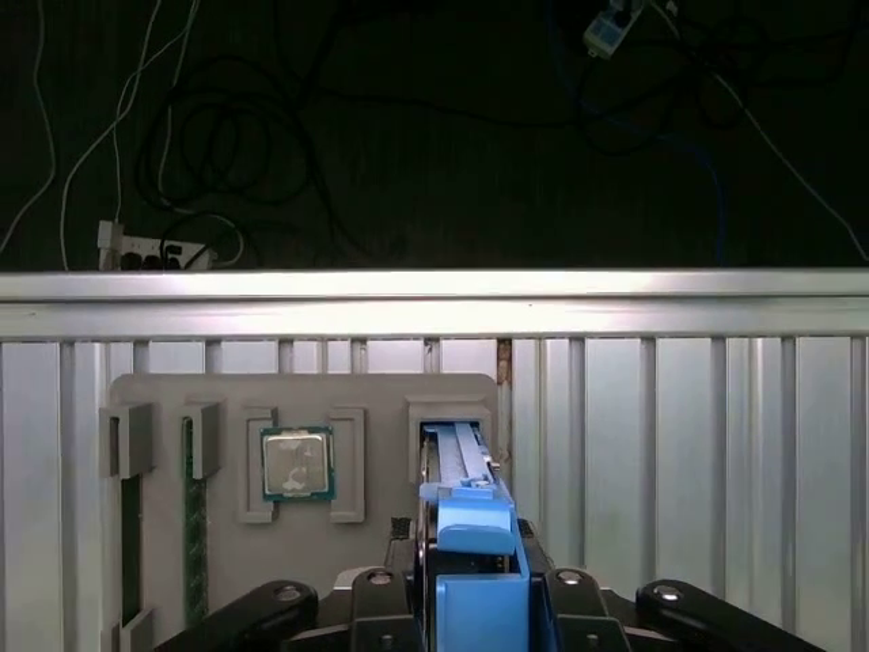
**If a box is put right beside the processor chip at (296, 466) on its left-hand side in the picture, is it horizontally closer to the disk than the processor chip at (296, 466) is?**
no

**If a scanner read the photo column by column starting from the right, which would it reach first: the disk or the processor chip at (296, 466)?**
the disk

